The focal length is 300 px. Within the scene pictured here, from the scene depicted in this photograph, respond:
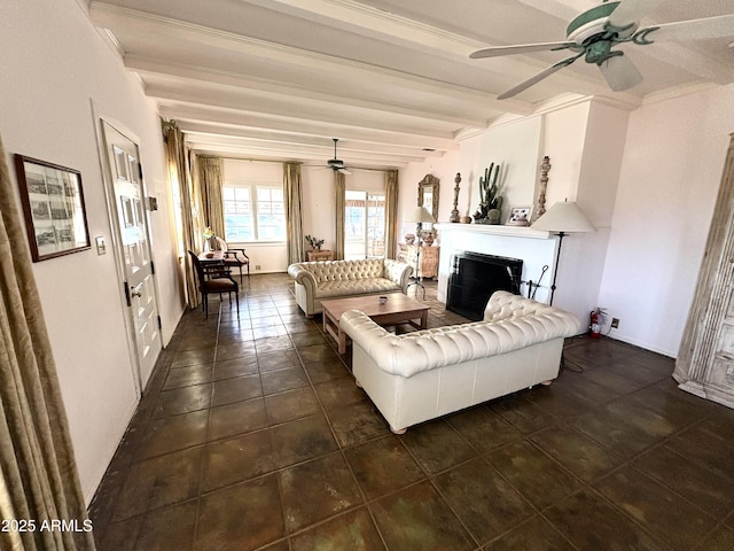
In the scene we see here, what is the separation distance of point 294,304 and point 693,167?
5.39 metres

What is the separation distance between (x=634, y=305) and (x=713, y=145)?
1846 mm

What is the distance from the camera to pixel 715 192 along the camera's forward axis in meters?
3.03

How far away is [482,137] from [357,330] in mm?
3876

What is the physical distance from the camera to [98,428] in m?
1.82

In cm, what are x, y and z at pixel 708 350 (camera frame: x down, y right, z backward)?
(68, 310, -271)

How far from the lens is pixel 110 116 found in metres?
2.29

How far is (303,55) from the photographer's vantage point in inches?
101

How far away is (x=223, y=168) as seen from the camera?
283 inches

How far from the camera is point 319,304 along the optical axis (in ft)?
14.6

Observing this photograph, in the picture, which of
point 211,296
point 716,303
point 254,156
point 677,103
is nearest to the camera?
point 716,303

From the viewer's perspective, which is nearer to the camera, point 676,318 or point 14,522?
point 14,522

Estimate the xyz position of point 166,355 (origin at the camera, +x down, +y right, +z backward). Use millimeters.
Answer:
(885, -2221, -3311)

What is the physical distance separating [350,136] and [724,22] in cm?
437

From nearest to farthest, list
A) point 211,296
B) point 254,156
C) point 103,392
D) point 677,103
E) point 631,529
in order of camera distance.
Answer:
1. point 631,529
2. point 103,392
3. point 677,103
4. point 211,296
5. point 254,156

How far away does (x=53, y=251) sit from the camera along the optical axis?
1.49m

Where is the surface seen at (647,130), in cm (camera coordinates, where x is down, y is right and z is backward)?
(-168, 325, -346)

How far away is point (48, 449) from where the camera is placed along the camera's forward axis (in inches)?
40.1

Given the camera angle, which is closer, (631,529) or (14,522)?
(14,522)

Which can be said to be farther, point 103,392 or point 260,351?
point 260,351

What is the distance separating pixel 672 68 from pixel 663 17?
1089 millimetres

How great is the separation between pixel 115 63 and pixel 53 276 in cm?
209

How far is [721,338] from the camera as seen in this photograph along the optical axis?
8.64ft
